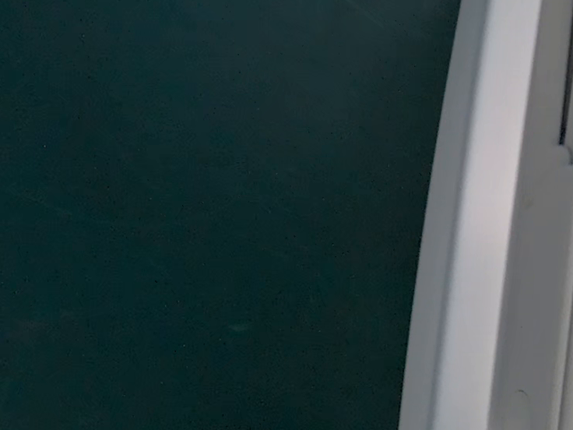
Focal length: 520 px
Relative to the camera, the surface at (67, 394) sits at a depth of 5.4 in.
The scene depth at the surface at (455, 331) is 2.4 in.
The depth of the surface at (98, 198) is 5.6 in.
The distance between the lens and the surface at (99, 59) is 5.8 in.
